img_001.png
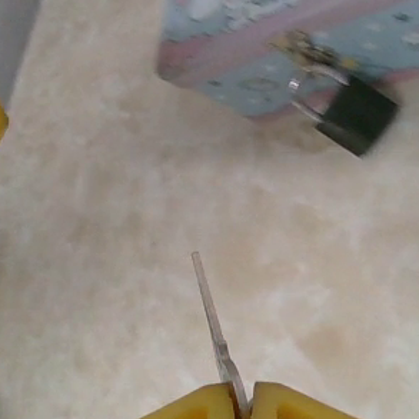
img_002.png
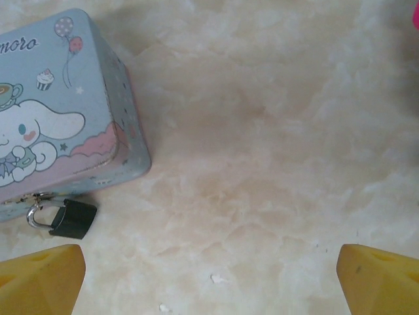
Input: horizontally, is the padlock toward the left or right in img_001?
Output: right
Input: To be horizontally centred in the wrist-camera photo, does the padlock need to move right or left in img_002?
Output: right
